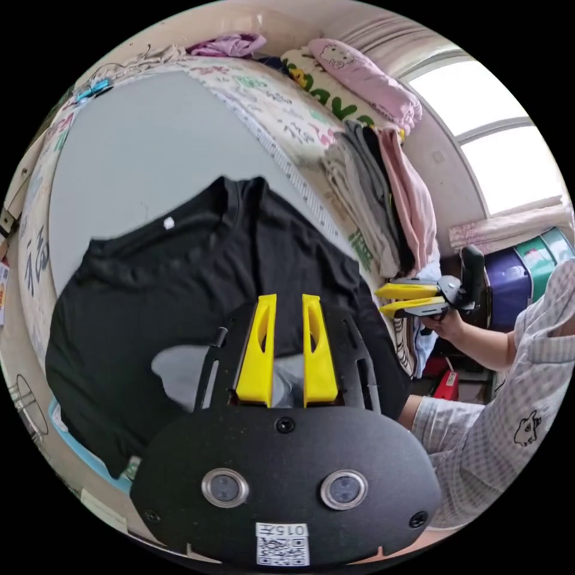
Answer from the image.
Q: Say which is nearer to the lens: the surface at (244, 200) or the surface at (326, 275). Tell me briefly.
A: The surface at (244, 200) is nearer the lens.
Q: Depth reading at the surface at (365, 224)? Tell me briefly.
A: Close to 370mm.
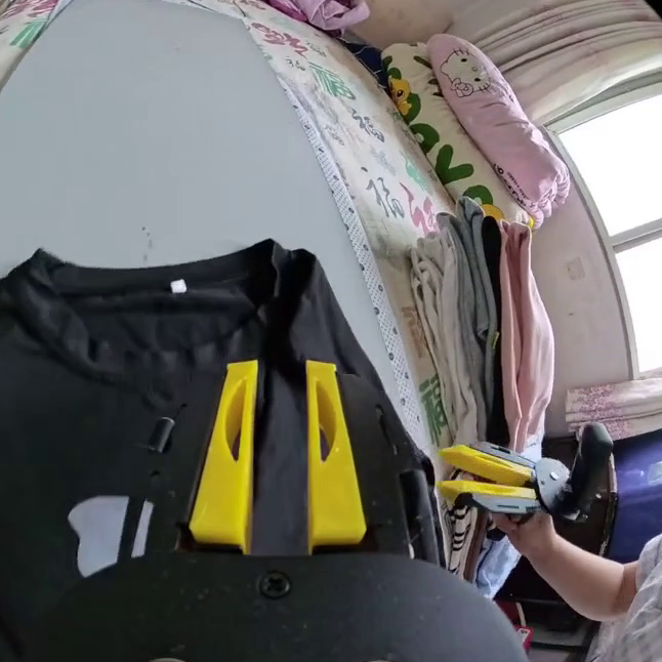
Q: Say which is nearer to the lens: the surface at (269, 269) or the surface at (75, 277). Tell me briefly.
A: The surface at (75, 277) is nearer the lens.
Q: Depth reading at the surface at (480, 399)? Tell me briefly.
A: Close to 432mm.
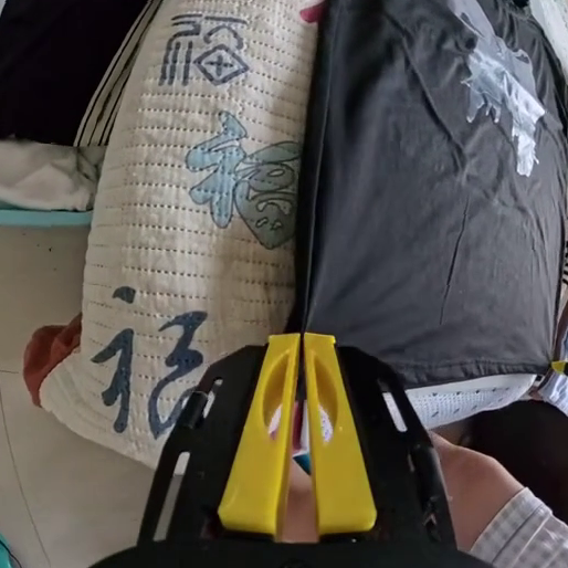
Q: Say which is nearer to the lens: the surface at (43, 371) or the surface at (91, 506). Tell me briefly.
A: The surface at (43, 371) is nearer the lens.
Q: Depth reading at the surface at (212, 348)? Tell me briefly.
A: Close to 191mm.
